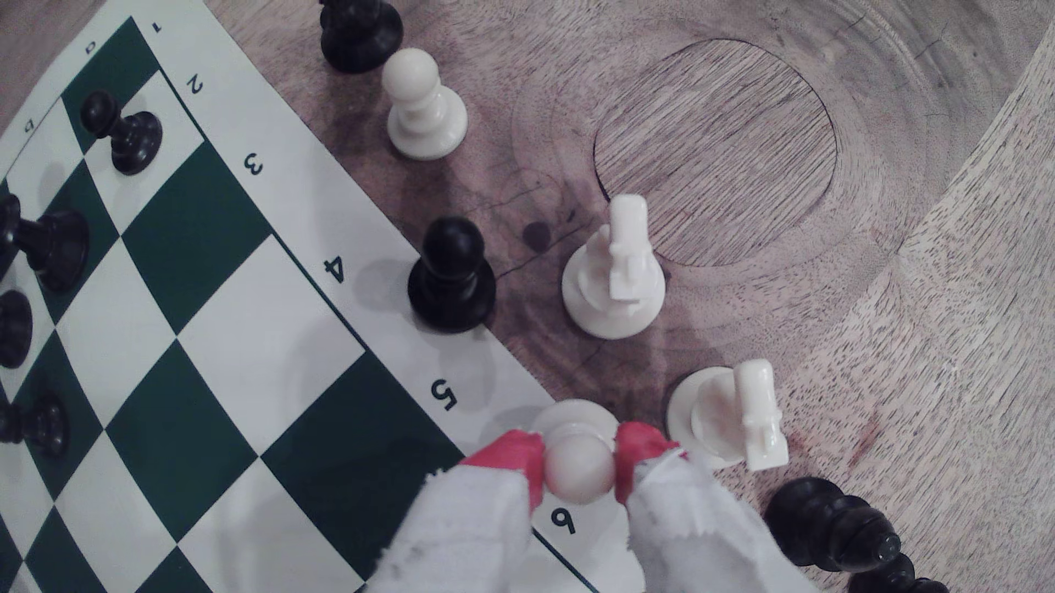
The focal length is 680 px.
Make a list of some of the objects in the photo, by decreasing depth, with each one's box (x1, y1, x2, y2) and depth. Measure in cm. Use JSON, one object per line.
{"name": "black chess piece", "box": [80, 90, 163, 175], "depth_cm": 14.2}
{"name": "green white chessboard", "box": [0, 0, 643, 593], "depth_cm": 14.0}
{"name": "black chess piece", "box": [0, 194, 88, 293], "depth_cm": 13.3}
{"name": "black chess piece", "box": [408, 217, 496, 333], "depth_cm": 13.1}
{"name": "black chess piece", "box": [0, 395, 69, 457], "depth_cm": 12.9}
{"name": "black chess piece", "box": [764, 477, 901, 573], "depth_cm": 12.1}

